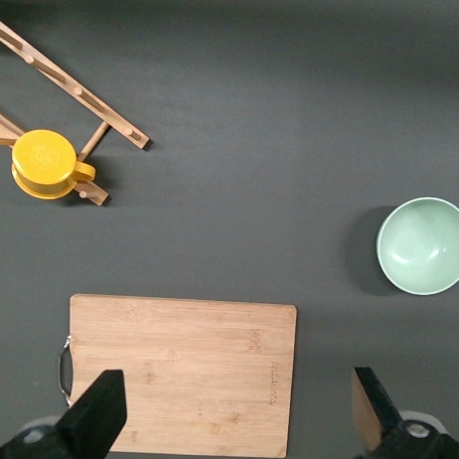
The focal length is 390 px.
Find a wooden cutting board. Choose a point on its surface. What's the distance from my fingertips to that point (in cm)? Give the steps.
Where the fingertips would meet: pixel (240, 393), depth ≈ 16.4 cm
Wooden cutting board: pixel (206, 364), depth ≈ 58.3 cm
Forward = object depth - fingertip depth = 58.3 - 16.4 = 41.9 cm
Right of the fingertips ≈ -7.6 cm
Down from the fingertips ≈ 11.6 cm
Distance = √(forward² + right² + down²) = √(41.9² + (-7.6)² + 11.6²) = 44.1 cm
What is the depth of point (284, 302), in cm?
59.1
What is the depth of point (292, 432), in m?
0.611
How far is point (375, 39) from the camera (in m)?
0.562
